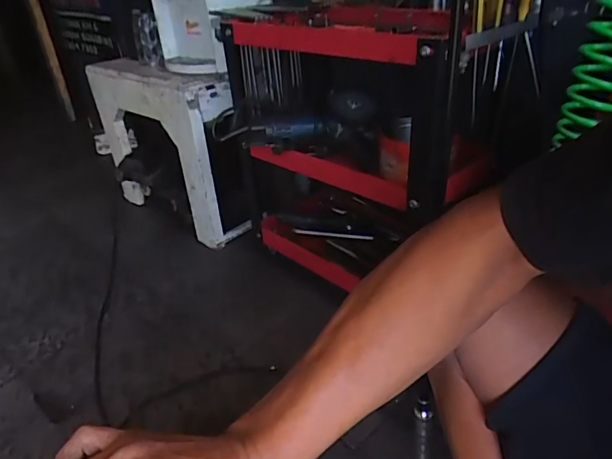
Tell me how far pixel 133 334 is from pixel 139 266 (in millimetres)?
239

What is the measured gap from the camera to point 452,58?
655 mm

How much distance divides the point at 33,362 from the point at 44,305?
0.167 meters

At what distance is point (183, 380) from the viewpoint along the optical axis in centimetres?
87.8

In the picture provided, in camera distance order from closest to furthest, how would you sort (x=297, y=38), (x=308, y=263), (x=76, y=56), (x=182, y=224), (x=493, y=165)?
(x=297, y=38), (x=493, y=165), (x=308, y=263), (x=182, y=224), (x=76, y=56)

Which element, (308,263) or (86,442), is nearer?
(86,442)

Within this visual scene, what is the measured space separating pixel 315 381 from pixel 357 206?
81.0cm

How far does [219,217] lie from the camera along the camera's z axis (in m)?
1.191

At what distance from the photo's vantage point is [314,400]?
0.305 metres

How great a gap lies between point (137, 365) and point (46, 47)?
210.4cm

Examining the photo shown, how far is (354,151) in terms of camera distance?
3.104 ft

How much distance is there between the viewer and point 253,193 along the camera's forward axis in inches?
51.61

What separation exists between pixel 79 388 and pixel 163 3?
2.907 feet

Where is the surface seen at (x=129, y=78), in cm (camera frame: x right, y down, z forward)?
(-43.5, -37.2, 117.2)

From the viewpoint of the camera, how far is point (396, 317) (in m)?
0.319

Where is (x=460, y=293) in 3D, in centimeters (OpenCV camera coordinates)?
(10.6, 4.4, 32.6)

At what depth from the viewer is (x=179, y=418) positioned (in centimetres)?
82.3

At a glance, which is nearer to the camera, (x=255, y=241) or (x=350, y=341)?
(x=350, y=341)

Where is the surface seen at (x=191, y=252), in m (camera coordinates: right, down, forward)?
(-0.297, 0.060, 1.229)

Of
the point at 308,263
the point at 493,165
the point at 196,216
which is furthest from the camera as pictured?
the point at 196,216

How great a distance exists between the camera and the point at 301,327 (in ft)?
3.200

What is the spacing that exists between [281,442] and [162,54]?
1184 millimetres

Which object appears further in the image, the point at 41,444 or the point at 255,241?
the point at 255,241
